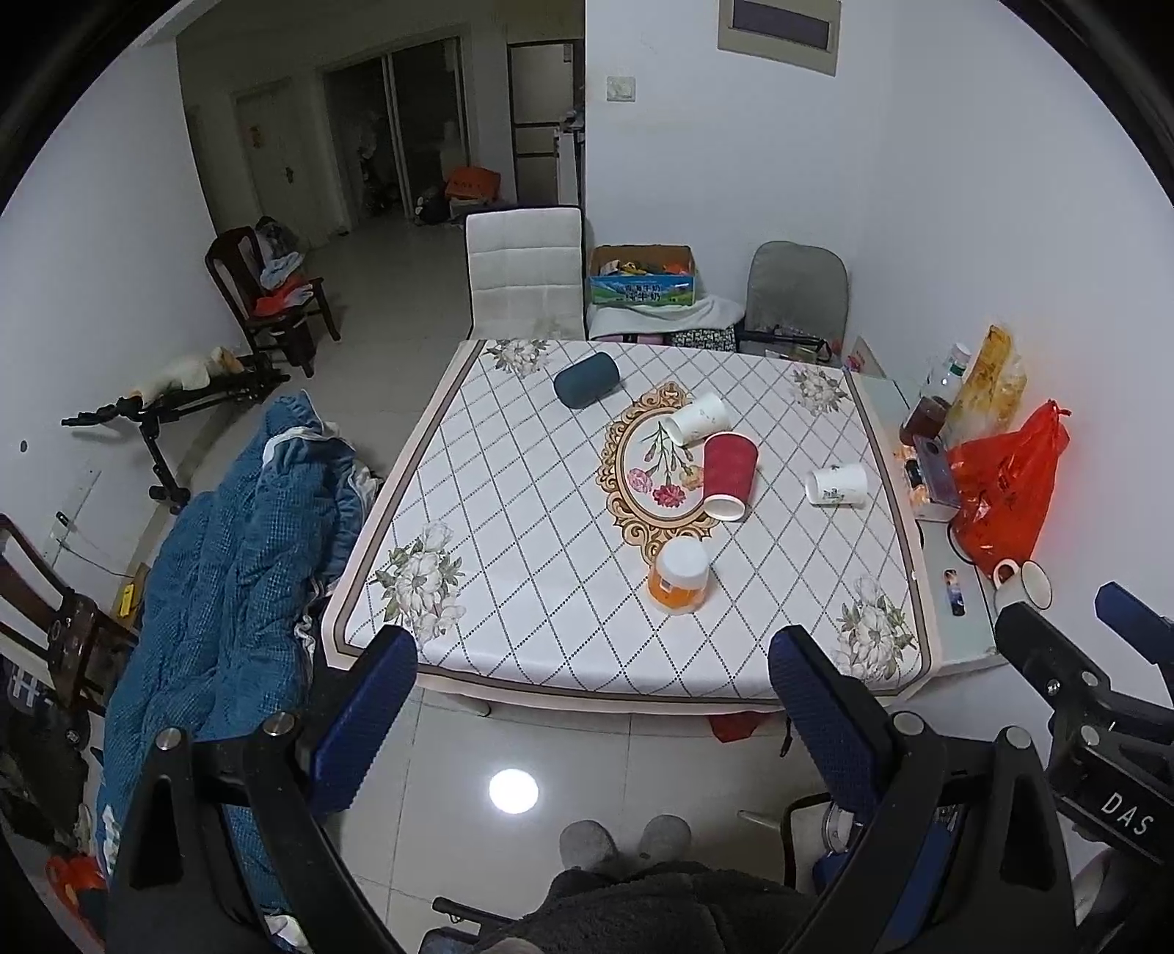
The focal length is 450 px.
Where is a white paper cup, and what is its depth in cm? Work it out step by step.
Location: (706, 415)
Opposite edges: (665, 430), (725, 408)
Size in the image = sqrt((725 - 665)^2 + (430 - 408)^2) = 64 px
Actual size ≈ 10.6 cm
Depth = focal length * actual size / size in the image = 450 * 10.6 / 64 = 74.5 cm
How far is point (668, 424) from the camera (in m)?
0.733
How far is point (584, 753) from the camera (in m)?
1.056
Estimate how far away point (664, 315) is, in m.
1.361
